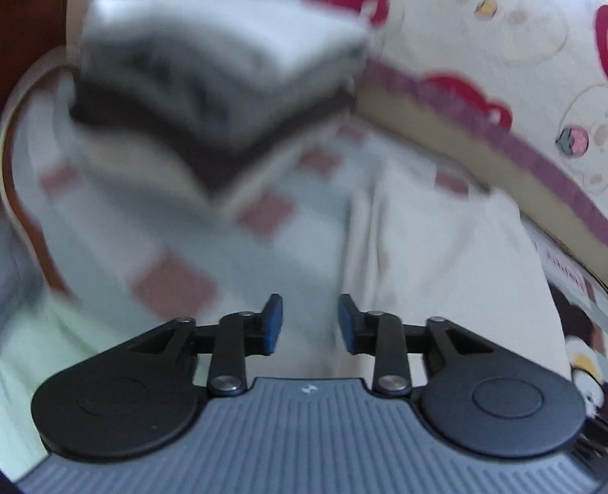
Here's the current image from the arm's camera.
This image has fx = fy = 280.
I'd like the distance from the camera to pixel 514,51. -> 307 mm
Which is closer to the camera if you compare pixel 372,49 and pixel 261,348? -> pixel 261,348
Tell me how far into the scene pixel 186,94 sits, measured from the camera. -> 174 mm
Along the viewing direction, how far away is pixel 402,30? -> 381 mm
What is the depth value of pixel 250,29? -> 133 mm
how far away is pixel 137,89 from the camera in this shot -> 188 mm
